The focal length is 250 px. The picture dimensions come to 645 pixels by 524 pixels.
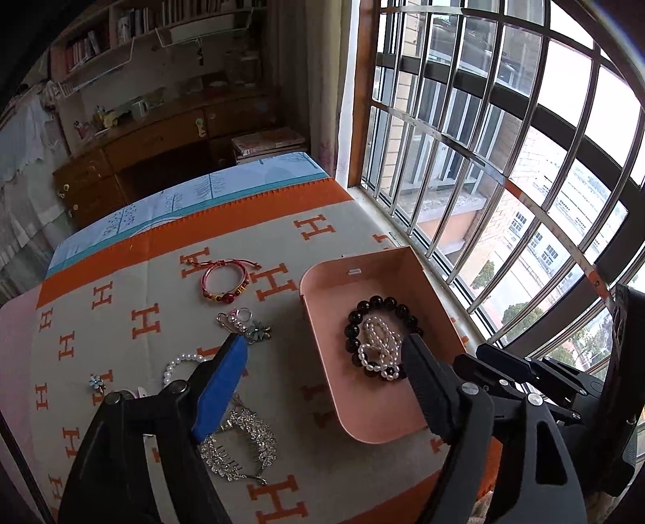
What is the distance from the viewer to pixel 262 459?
170 mm

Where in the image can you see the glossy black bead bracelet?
(377, 304)

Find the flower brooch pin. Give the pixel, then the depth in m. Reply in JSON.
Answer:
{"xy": [246, 323], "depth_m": 0.257}

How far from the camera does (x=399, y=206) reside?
882 mm

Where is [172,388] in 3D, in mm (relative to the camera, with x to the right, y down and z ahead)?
(-53, 41, 70)

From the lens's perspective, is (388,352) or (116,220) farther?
(116,220)

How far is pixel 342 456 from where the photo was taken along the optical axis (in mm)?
175

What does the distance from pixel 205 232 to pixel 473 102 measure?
65.7 centimetres

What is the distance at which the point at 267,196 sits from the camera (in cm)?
39.9

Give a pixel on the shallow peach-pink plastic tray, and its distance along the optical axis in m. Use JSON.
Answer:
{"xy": [363, 419], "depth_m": 0.190}

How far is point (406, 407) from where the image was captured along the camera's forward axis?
197 millimetres

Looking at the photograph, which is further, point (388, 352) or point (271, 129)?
point (271, 129)

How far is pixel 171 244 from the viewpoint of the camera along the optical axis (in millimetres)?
328

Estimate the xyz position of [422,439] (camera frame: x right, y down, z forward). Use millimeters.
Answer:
(95, 157, 181)

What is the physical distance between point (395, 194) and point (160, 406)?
2.988 feet

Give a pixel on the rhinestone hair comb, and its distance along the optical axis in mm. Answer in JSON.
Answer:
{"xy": [242, 448], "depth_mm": 175}

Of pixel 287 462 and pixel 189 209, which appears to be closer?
pixel 287 462

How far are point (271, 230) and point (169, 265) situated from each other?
156mm

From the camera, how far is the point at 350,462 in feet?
0.561

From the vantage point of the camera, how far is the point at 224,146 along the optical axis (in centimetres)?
95.0

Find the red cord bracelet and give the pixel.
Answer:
[224, 278]

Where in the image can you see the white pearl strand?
(379, 347)

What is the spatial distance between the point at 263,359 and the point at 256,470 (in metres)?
0.113
